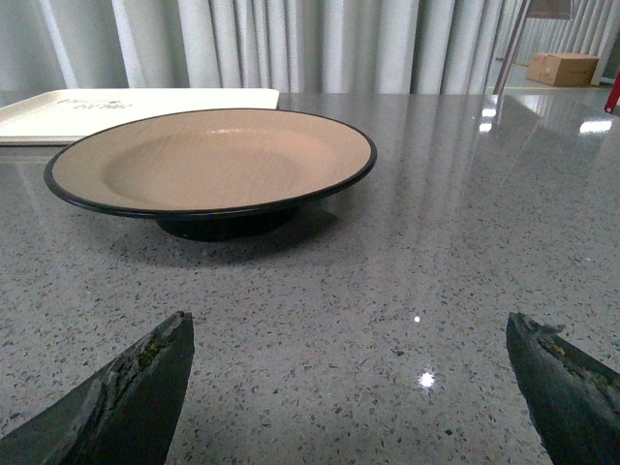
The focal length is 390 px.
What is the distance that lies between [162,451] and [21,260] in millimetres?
213

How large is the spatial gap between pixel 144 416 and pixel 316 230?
201mm

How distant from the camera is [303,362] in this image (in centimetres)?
16.8

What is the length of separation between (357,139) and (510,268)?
14.8 cm

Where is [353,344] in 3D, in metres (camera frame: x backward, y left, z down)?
(-0.177, -0.020, 0.049)

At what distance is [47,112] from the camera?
1.826 ft

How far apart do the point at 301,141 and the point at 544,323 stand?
0.764 ft

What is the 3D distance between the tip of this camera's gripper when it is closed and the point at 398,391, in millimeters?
73

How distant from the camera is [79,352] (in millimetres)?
173

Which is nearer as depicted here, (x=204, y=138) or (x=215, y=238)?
(x=215, y=238)

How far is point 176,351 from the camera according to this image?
88mm

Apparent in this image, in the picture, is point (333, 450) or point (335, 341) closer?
point (333, 450)

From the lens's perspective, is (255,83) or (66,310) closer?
(66,310)

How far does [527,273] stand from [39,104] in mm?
689

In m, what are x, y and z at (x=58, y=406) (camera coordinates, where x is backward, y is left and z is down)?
(-0.065, 0.043, 0.029)

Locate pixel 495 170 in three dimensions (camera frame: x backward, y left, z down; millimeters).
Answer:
(-373, -180, -65)

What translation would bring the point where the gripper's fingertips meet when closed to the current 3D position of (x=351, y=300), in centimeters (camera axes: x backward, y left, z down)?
(-10.4, -1.4, 1.1)

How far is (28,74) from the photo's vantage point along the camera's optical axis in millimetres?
728

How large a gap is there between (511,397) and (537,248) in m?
0.13

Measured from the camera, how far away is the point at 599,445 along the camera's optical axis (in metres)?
0.07

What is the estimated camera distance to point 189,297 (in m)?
0.21

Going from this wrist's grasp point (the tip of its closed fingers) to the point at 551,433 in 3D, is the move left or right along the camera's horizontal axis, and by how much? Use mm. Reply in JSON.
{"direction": "right", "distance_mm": 45}

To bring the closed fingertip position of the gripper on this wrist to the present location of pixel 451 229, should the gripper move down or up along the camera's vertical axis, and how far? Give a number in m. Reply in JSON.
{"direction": "up", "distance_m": 0.028}

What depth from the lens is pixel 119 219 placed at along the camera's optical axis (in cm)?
28.0

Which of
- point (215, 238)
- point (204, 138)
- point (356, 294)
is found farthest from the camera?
point (204, 138)

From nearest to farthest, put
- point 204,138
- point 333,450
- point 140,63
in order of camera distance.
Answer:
point 333,450, point 204,138, point 140,63

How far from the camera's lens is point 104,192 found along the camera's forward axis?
23.7 centimetres
